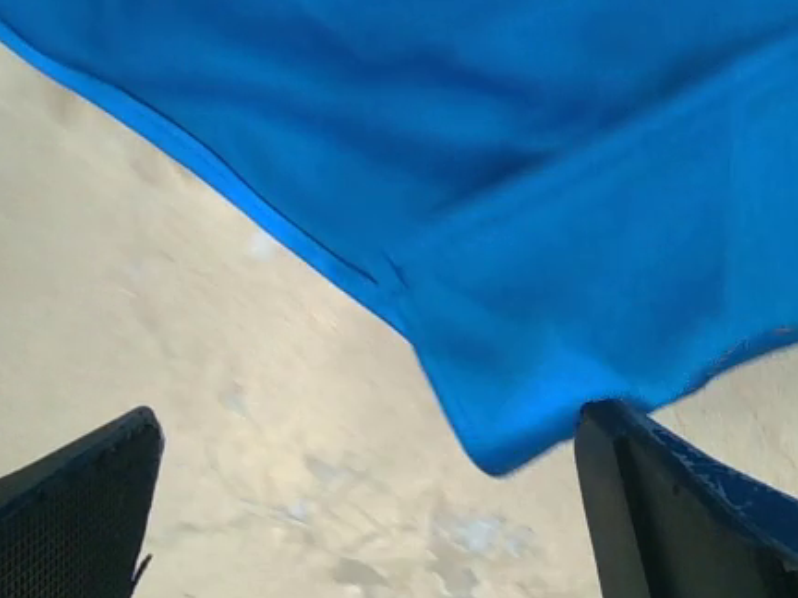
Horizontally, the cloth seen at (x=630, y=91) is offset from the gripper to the right.
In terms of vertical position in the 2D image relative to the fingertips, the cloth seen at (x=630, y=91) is further up.
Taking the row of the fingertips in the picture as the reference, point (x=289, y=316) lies above it.
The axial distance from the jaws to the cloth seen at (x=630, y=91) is 74 mm.
